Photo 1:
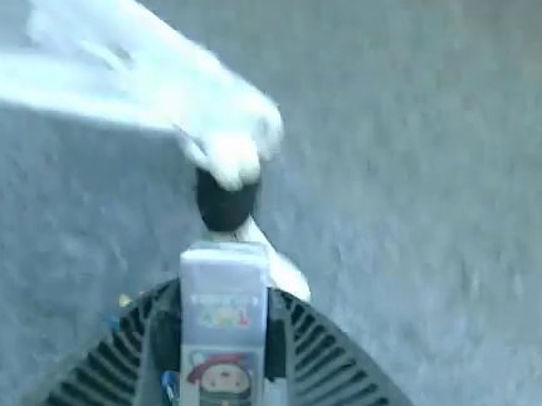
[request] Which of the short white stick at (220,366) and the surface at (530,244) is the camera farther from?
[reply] The surface at (530,244) is the farther one.
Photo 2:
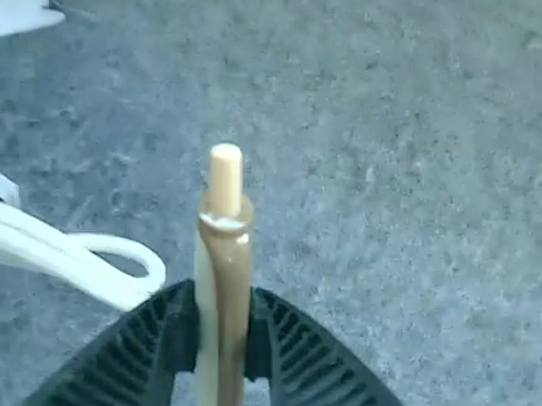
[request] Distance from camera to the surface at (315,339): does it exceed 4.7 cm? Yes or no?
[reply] yes
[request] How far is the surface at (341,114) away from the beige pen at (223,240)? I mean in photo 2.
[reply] I'd say 16 cm.
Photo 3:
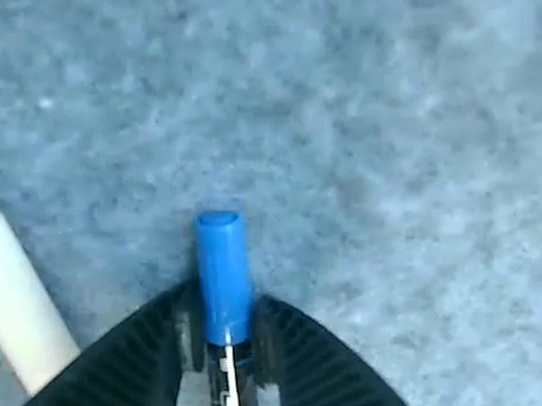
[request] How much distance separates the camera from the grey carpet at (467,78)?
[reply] Around 12 cm.
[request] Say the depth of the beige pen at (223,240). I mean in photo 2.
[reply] Looks like 11 cm.
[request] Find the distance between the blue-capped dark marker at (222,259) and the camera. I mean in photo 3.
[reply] Maybe 12 cm.
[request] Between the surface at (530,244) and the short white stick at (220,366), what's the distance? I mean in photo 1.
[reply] It's about 24 cm.
